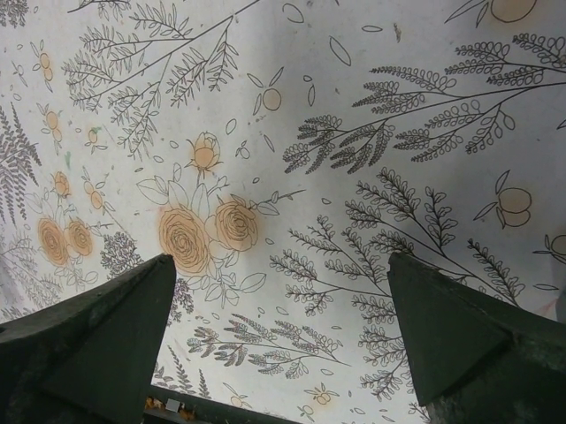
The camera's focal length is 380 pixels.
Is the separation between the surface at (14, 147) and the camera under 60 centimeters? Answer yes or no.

Yes

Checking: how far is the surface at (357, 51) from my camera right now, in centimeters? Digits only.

13.9

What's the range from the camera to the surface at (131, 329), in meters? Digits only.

0.108

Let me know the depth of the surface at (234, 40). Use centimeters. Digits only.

16.4

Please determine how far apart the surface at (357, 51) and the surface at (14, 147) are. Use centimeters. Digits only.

27.3

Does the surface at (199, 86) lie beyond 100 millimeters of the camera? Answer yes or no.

Yes

